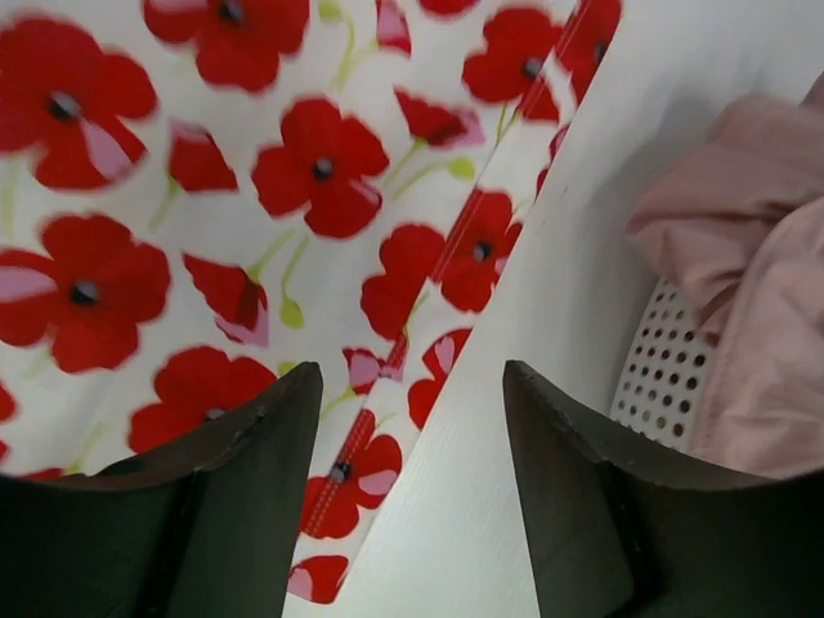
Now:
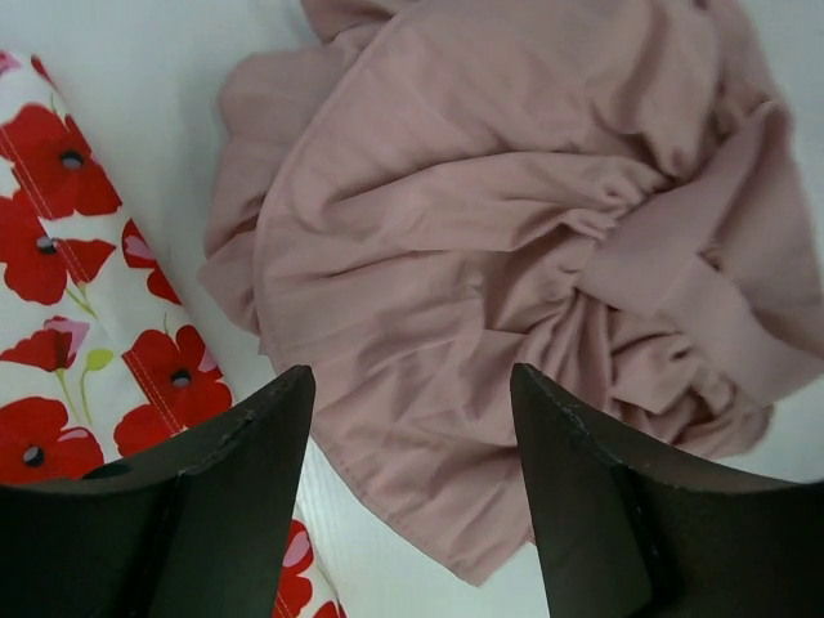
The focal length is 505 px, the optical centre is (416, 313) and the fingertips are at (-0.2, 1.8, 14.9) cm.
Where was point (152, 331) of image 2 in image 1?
[508, 200]
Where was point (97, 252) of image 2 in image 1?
[548, 112]
